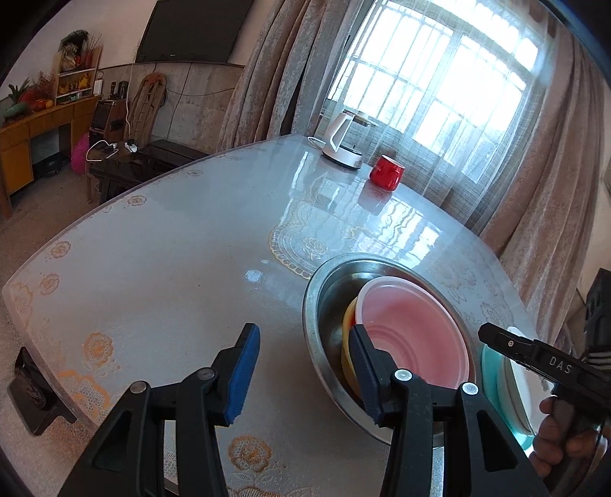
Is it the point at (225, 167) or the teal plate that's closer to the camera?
The teal plate.
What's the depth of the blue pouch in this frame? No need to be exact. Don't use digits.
Not in the image.
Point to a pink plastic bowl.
(416, 337)
